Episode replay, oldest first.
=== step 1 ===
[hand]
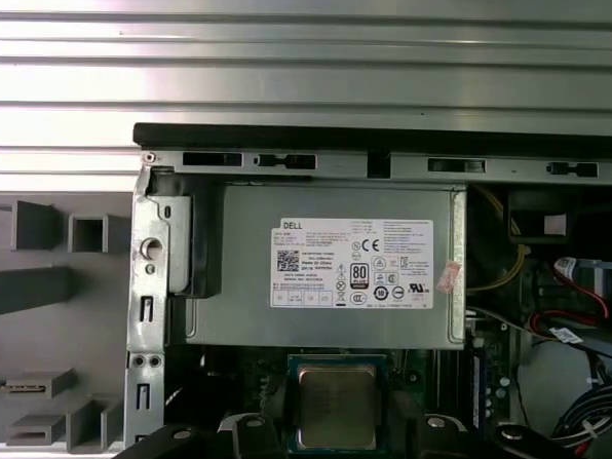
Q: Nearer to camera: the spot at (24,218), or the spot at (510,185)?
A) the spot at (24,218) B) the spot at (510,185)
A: B)
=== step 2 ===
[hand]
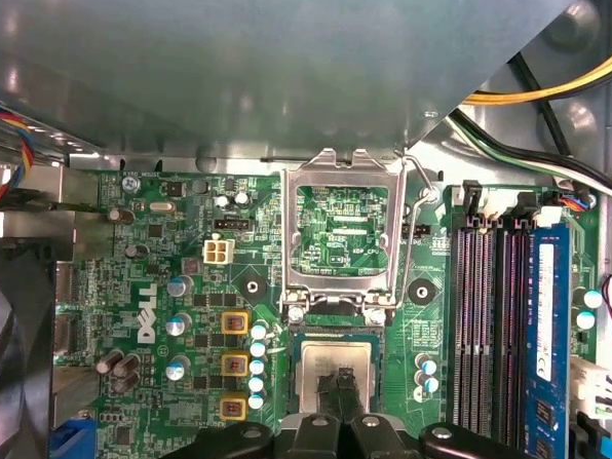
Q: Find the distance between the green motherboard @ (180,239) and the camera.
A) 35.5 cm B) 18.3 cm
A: B)
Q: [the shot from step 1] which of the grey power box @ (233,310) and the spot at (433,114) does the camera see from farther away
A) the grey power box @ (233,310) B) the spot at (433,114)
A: B)
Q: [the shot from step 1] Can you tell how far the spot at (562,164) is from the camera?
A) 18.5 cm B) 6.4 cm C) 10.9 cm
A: A)
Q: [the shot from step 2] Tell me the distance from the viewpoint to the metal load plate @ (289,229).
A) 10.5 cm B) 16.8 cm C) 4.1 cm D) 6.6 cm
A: B)
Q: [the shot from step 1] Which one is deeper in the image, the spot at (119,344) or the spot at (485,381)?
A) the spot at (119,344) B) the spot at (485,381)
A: A)
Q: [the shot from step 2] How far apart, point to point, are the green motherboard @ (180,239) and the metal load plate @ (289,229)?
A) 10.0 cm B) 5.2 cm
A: B)
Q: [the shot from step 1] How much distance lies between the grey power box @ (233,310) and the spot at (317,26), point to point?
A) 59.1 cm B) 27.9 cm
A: B)
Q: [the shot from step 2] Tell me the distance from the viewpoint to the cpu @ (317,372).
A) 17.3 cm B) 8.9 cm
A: A)
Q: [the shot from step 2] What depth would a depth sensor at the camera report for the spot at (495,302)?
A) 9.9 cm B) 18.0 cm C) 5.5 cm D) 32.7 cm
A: B)
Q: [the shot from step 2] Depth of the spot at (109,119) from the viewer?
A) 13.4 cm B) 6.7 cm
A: A)
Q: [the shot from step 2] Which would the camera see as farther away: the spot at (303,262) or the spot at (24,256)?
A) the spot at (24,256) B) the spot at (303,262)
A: B)
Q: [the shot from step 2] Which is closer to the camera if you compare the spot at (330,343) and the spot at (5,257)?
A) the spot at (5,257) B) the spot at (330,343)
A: A)
